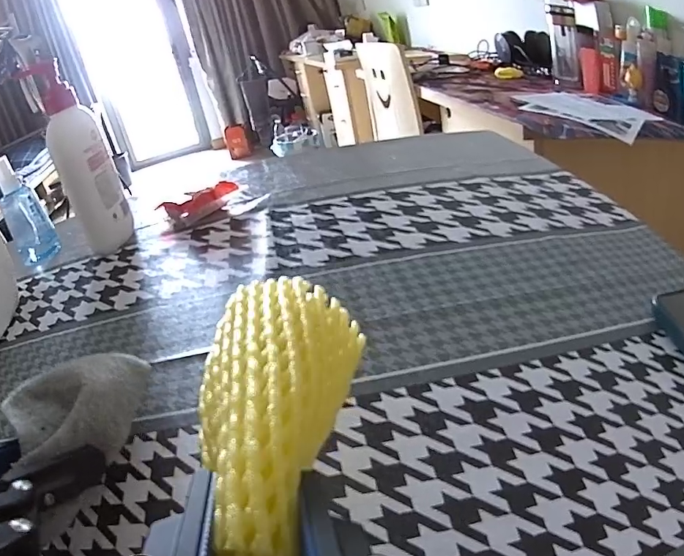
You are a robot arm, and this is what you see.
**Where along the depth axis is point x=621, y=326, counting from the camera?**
9.0 inches

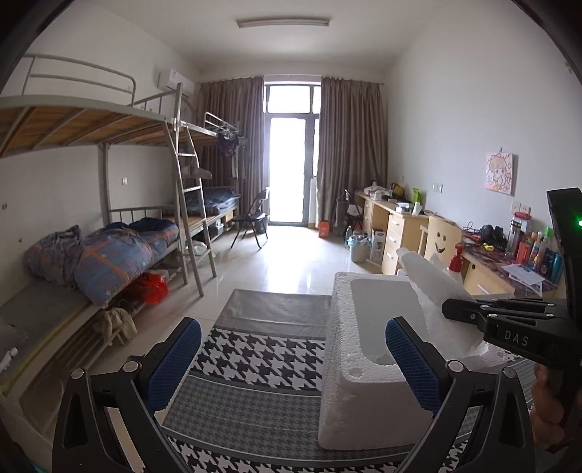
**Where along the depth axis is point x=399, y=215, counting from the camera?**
68.8 inches

